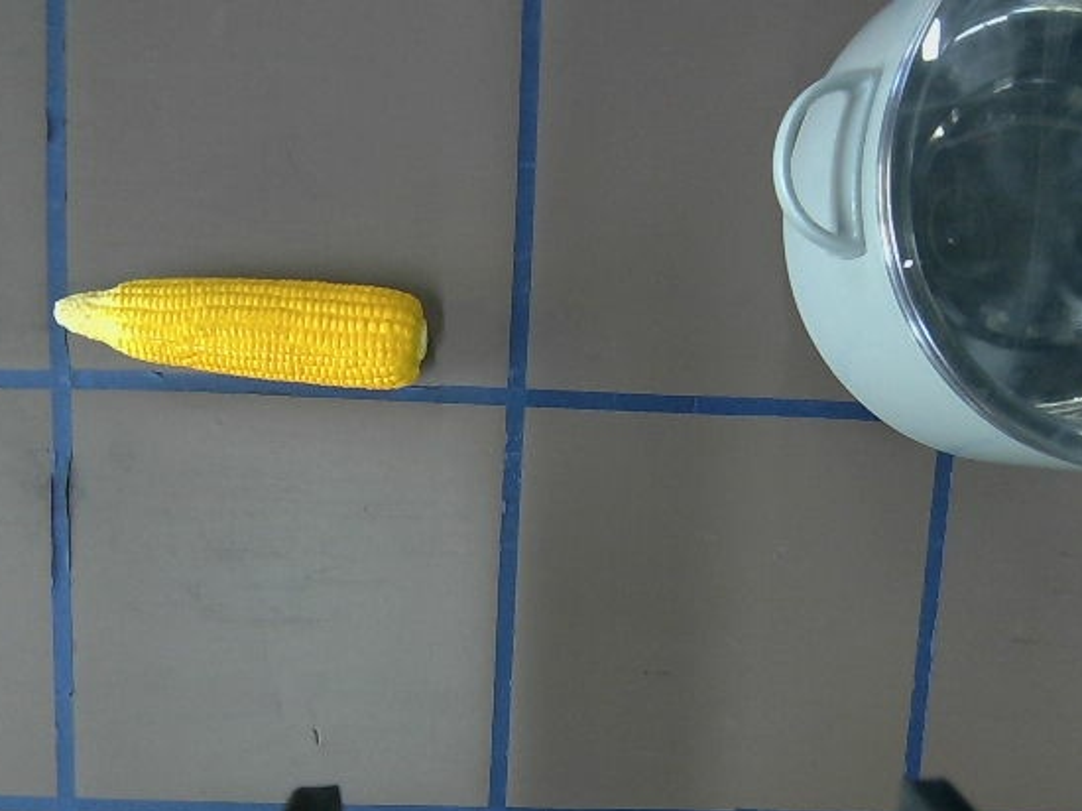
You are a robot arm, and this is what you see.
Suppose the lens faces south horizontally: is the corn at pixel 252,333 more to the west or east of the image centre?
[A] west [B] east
B
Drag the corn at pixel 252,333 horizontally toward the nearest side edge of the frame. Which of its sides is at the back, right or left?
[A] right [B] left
A
